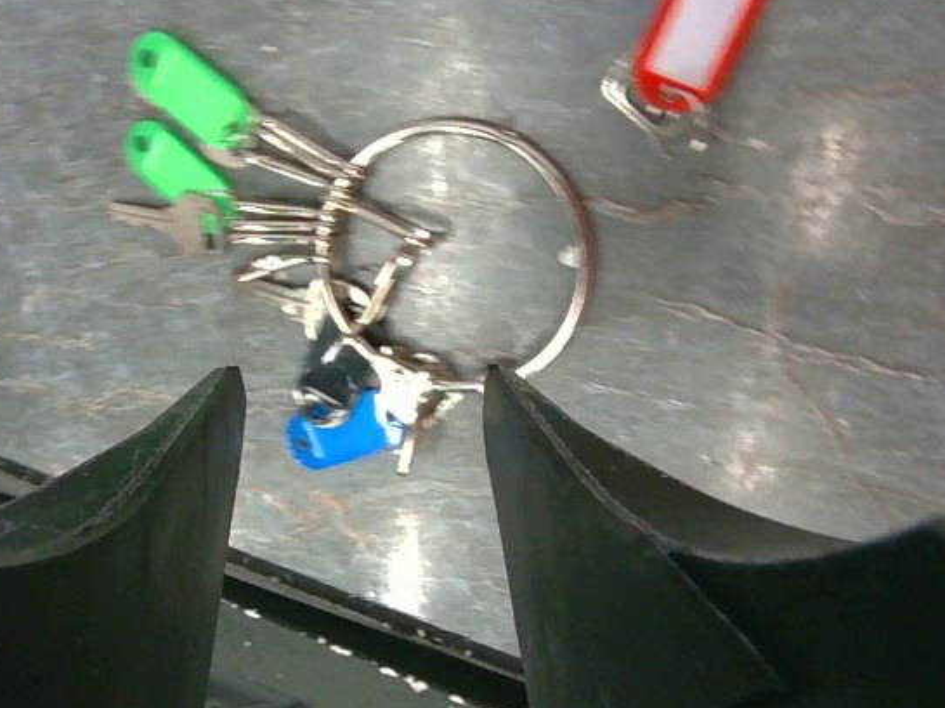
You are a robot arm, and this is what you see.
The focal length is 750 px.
To make the red key seen at x=713, y=2's bounding box enclose the blue key seen at x=344, y=436 as well, do you extend it on the left or right side?
left
After rotating the photo 90 degrees clockwise, is the blue key seen at x=344, y=436 higher or lower than the red key seen at x=713, y=2?
higher
If depth is the z coordinate along the optical axis, pointing away from the lens, is the depth of the blue key seen at x=344, y=436 higher than that of the red key seen at x=713, y=2?
yes
Scanning this photo from bottom to top, which do you reach first, the red key seen at x=713, y=2 or the blue key seen at x=344, y=436?
the blue key
Taking image rows numbered from the bottom, is the row of the red key seen at x=713, y=2 minus the row of the blue key seen at x=344, y=436 negative or positive?
positive
